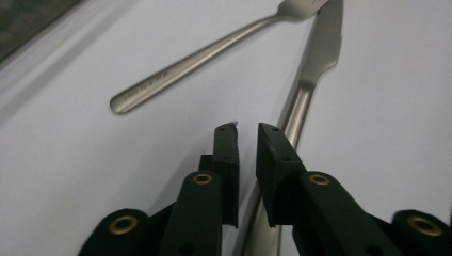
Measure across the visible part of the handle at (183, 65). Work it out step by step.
Physical size ≈ 12.2 cm
Edges: (112, 109), (263, 18)
Size in the image = √((263 − 112)² + (109 − 18)²) = 176 px
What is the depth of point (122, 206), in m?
0.115
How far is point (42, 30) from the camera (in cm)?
15.3
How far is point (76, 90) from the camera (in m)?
0.140
